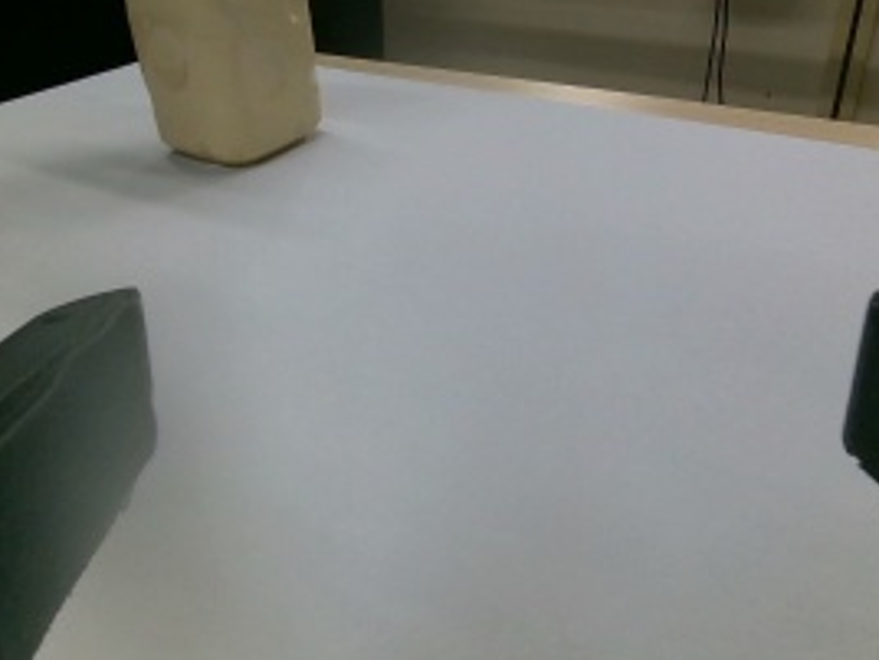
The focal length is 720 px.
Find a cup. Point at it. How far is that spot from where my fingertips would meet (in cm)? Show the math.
Where the fingertips would meet: at (487, 306), depth ≈ 11.2 cm
Cup: at (218, 11), depth ≈ 36.4 cm
Ahead = object depth - fingertip depth = 36.4 - 11.2 = 25.2 cm
Right of the fingertips ≈ -11.8 cm
Down from the fingertips ≈ -13.6 cm
Distance = √(ahead² + right² + down²) = √(25.2² + (-11.8)² + (-13.6)²) = 31.0 cm
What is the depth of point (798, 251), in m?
0.289
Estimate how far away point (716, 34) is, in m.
1.407
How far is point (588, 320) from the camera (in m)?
0.257
